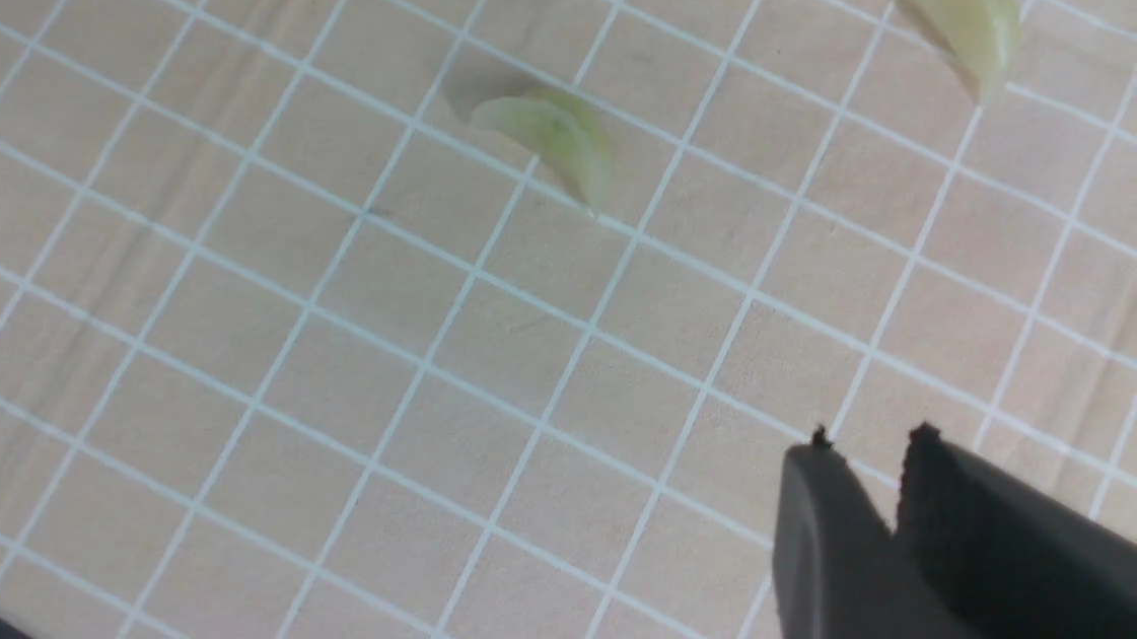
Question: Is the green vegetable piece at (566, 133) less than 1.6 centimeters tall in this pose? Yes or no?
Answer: no

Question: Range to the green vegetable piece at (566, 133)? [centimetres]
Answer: The green vegetable piece at (566, 133) has a depth from the camera of 33.2 centimeters.

